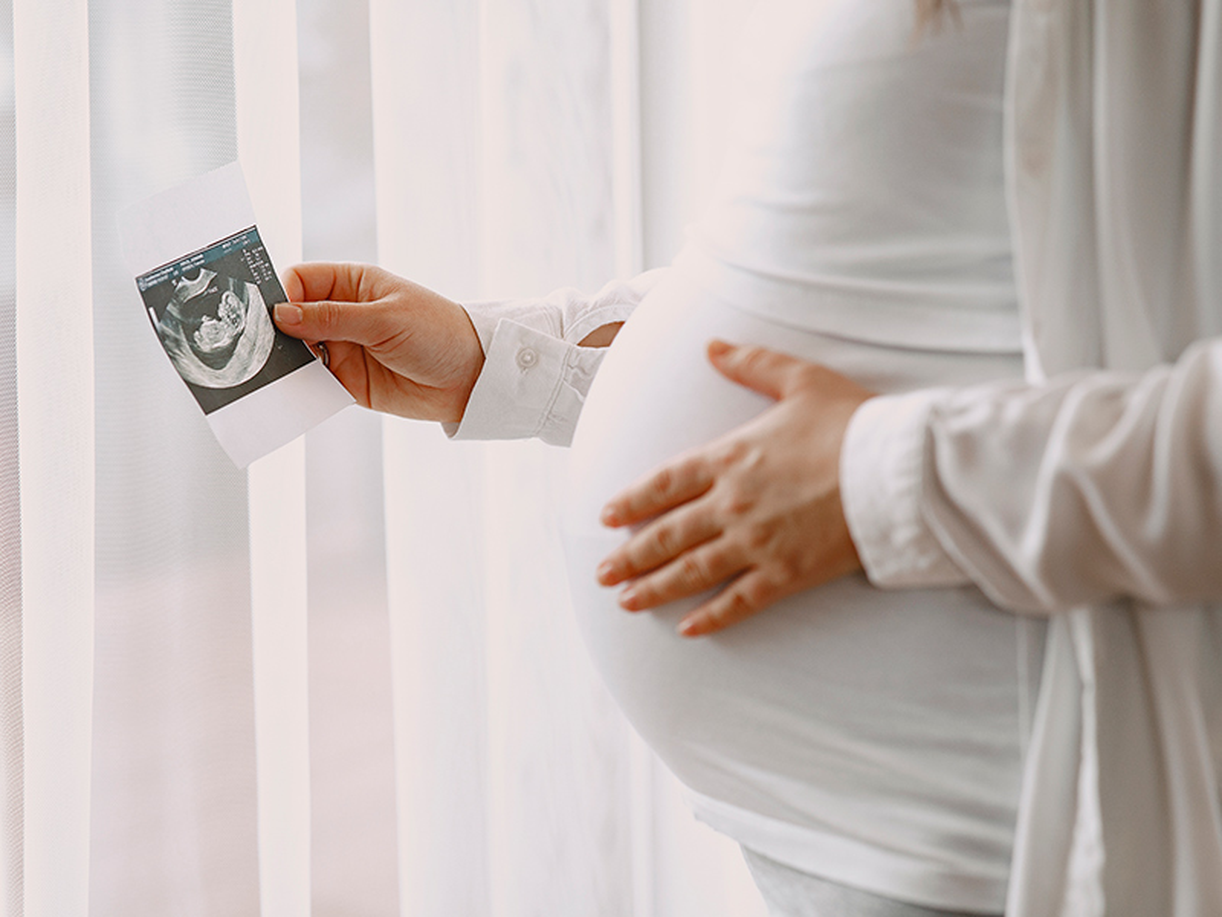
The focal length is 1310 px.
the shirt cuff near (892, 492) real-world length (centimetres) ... 9.7
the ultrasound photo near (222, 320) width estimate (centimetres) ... 9.1
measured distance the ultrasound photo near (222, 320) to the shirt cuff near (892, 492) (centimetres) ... 49.4
